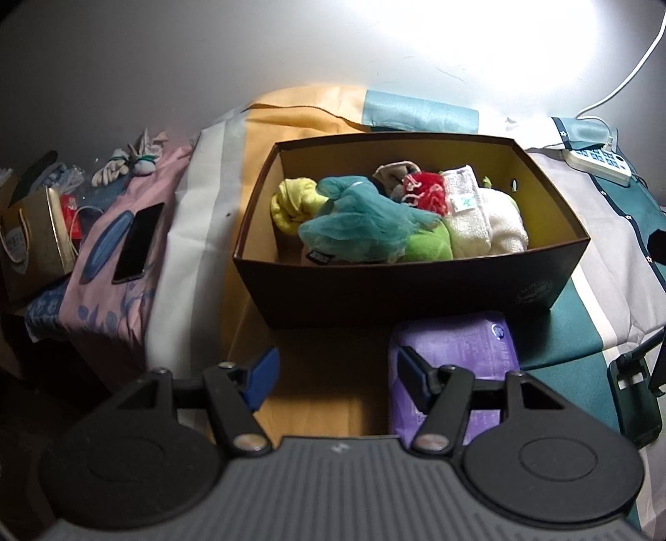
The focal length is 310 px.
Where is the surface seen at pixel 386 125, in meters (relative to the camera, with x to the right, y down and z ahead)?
(0.080, -0.287, 0.535)

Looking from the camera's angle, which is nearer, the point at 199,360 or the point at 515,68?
the point at 199,360

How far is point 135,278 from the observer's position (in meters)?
0.411

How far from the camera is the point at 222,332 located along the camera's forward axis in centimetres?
34.8

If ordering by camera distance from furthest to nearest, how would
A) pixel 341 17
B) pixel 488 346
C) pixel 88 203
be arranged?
pixel 88 203 → pixel 341 17 → pixel 488 346

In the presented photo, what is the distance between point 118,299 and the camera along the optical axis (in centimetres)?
39.2

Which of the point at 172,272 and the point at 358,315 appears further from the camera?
the point at 172,272

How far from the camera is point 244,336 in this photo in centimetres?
31.5

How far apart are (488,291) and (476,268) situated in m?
0.042

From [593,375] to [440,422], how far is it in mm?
309

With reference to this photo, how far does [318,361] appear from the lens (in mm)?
294

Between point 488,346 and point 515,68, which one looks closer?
point 488,346

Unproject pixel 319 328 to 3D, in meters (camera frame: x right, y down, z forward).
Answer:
(-0.025, 0.053, 0.316)

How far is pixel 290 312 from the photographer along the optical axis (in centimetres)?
28.7

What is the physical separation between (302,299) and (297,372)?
0.077m

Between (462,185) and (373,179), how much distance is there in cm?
12.8

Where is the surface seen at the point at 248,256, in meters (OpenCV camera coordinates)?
(-0.085, -0.018, 0.270)

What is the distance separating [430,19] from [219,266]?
1.893ft

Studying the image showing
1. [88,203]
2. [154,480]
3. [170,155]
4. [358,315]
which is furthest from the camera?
[170,155]

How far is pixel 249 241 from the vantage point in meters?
0.277

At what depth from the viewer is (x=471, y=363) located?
21.4 cm

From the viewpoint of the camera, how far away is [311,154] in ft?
1.232

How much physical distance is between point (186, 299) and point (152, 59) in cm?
56.5
